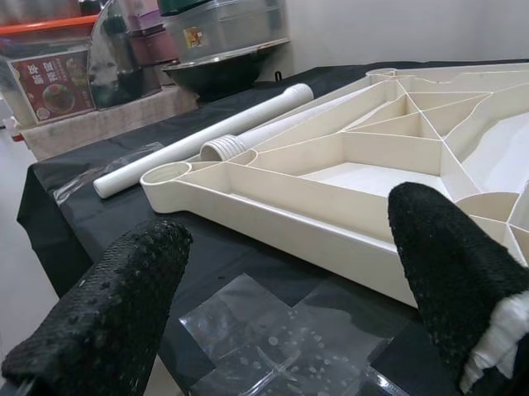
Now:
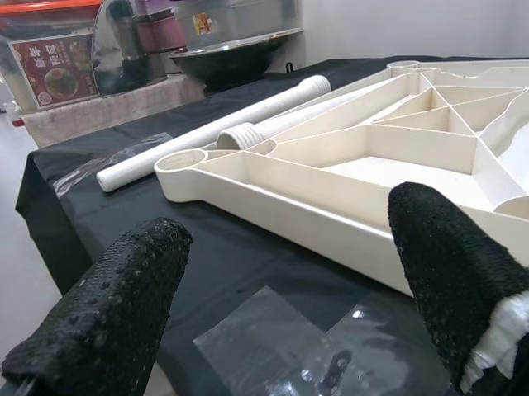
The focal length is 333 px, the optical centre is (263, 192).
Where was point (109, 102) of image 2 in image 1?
[105, 115]
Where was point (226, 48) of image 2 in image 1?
[216, 59]
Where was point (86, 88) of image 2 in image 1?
[83, 102]
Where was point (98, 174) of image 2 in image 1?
[95, 182]
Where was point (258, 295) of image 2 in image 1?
[236, 280]
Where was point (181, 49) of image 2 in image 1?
[174, 61]
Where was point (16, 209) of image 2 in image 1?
[18, 219]
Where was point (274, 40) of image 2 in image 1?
[261, 51]
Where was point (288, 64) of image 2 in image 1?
[277, 73]
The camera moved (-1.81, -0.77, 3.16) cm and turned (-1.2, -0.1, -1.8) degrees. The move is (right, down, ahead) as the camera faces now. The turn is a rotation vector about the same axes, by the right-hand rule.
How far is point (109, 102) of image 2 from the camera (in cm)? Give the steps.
Same point in image 1: (105, 115)
Lens distortion: small
With the camera's turn undone = (105, 115) rotated by (1.2, 0.1, 1.8) degrees = (108, 103)
Shift in x = 108 - 109 = -1 px, too small to triangulate
Estimated depth: about 103.7 cm
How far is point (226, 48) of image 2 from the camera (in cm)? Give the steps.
Same point in image 1: (216, 59)
Lens distortion: small
With the camera's turn undone = (216, 59) rotated by (1.2, 0.1, 1.8) degrees = (221, 49)
Shift in x = 221 - 226 = -5 px, too small to triangulate
Estimated depth: about 88.7 cm
